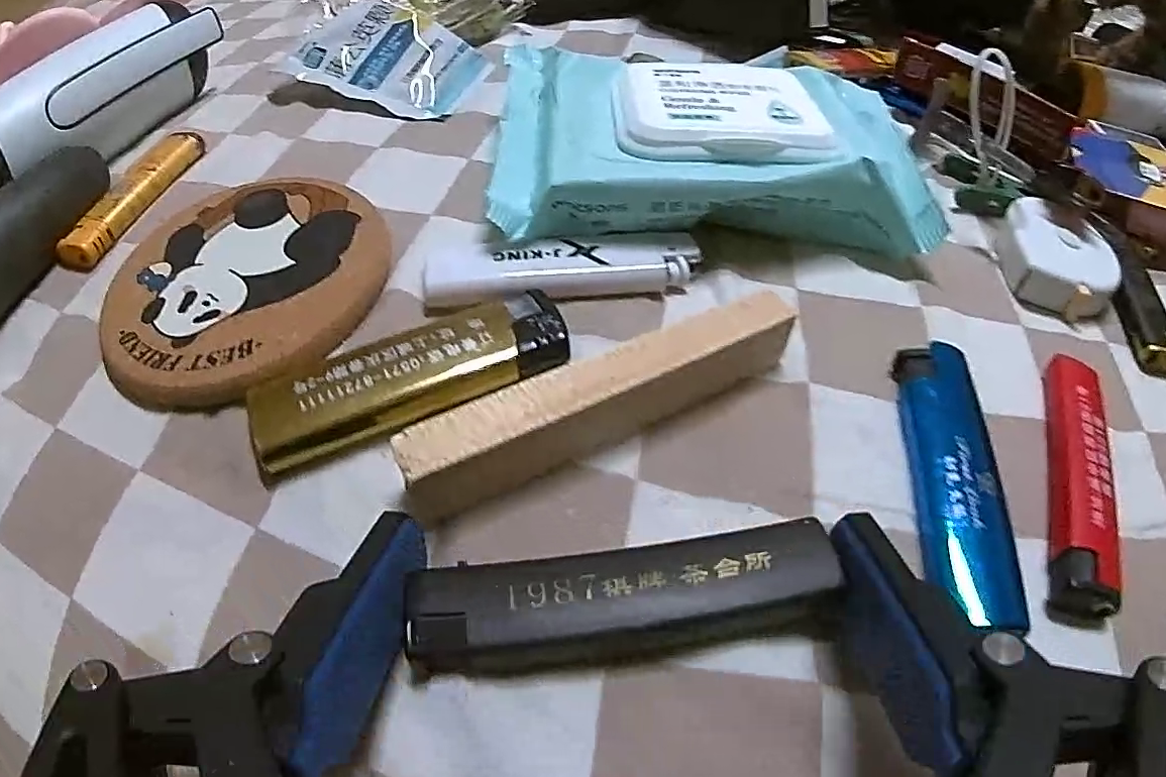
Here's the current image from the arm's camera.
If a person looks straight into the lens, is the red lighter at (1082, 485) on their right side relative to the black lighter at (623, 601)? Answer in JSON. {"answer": "no"}
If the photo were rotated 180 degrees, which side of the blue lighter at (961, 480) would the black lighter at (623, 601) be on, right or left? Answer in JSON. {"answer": "right"}
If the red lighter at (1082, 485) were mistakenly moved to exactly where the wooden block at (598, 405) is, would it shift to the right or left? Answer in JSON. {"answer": "left"}
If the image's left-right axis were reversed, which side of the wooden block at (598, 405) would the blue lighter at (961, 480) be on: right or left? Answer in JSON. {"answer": "left"}
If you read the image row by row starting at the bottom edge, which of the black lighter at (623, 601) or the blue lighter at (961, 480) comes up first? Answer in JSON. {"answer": "the black lighter"}
